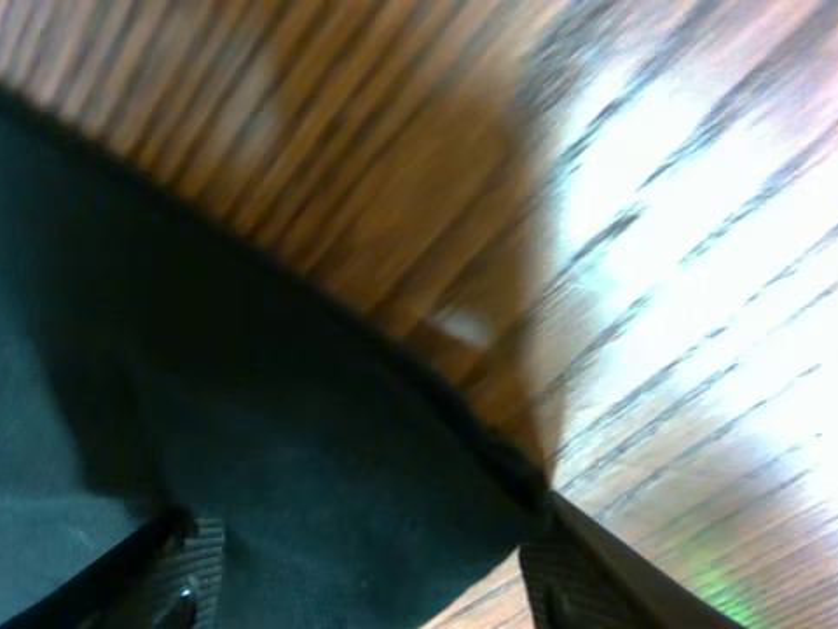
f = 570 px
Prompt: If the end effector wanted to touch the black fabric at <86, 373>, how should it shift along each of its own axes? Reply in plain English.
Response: 3.9 cm left, 3.1 cm up and 0.4 cm back in the gripper frame.

